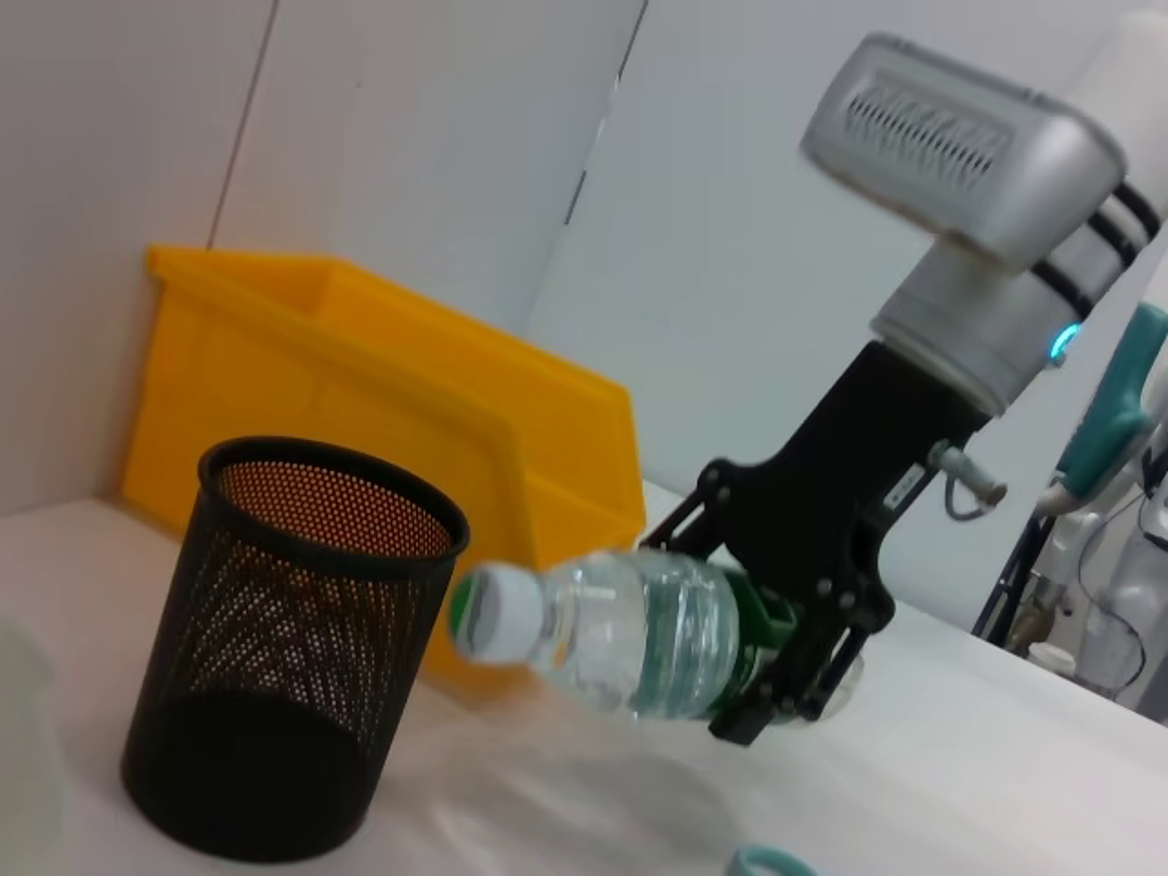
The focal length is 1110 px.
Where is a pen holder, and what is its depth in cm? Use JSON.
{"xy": [292, 657], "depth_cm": 31.7}
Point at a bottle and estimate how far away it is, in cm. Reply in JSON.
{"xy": [610, 630], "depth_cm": 37.9}
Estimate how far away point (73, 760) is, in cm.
34.6
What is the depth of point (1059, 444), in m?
0.771
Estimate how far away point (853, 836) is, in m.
0.468
